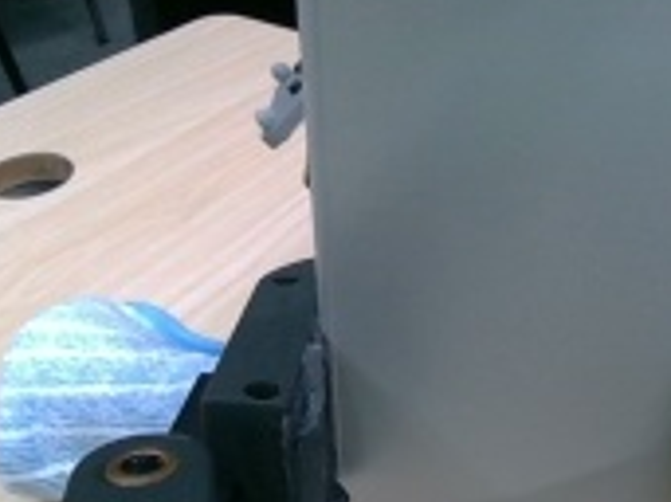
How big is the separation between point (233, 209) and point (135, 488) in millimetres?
395

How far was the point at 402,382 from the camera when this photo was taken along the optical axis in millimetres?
88

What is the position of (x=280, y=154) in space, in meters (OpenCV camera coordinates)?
(-0.030, -0.055, 0.503)

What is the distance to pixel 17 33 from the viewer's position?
88.63 inches

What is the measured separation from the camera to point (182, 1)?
1.63 meters

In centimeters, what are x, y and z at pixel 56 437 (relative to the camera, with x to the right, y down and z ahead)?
(-8.9, 6.1, 28.5)

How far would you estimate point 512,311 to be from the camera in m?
0.08

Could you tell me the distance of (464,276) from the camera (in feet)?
0.26

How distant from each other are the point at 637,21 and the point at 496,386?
3.9cm

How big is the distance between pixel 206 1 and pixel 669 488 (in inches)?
63.36

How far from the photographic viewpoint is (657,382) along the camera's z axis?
0.08 metres

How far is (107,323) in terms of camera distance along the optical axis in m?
0.30

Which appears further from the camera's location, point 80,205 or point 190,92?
point 190,92

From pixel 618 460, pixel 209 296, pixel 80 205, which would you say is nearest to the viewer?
pixel 618 460

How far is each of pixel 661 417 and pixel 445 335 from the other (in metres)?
0.02

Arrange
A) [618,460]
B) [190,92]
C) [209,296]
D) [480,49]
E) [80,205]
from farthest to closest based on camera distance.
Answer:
1. [190,92]
2. [80,205]
3. [209,296]
4. [618,460]
5. [480,49]

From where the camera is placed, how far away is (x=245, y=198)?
466mm

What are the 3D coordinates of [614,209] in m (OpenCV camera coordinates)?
(0.024, -0.004, 0.073)

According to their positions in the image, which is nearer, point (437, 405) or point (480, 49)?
point (480, 49)

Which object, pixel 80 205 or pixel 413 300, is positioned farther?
pixel 80 205

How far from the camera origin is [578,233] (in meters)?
0.07

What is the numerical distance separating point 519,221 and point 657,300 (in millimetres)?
16

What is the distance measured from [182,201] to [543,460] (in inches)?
15.48
